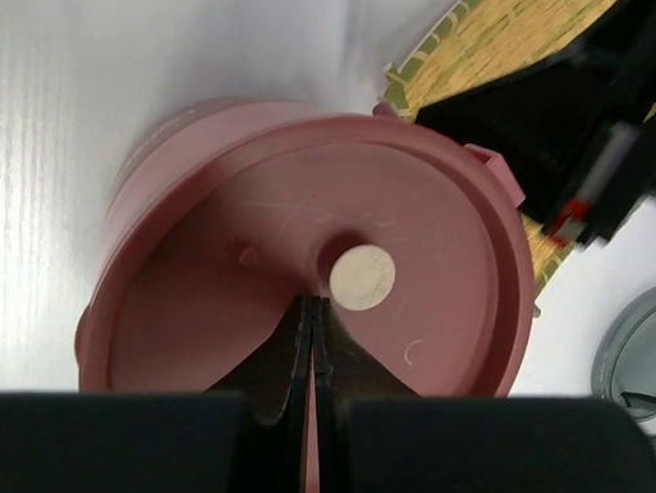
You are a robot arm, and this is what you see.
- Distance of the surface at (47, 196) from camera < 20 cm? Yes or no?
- No
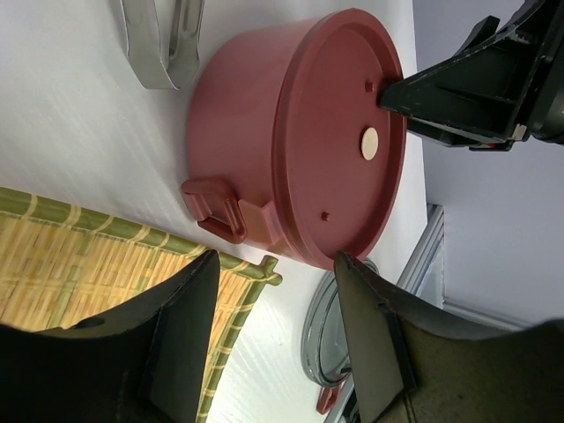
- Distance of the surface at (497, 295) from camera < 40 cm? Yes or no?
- No
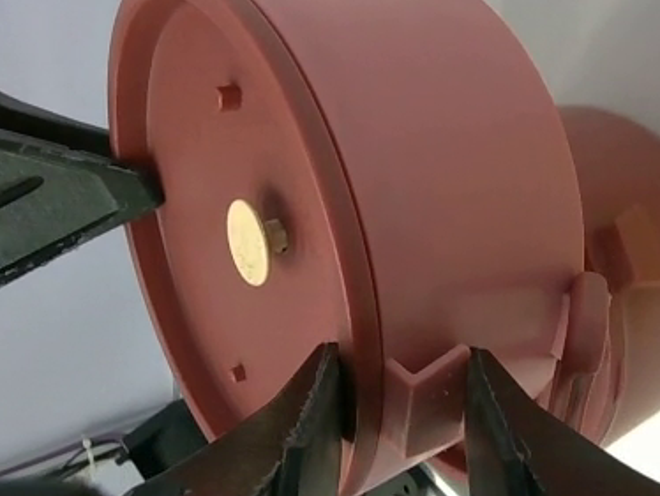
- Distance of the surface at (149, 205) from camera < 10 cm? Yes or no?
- No
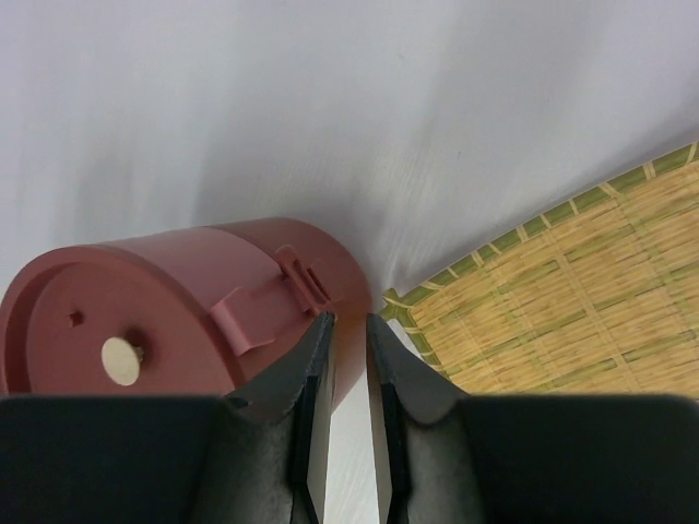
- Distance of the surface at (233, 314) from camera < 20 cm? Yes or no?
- Yes
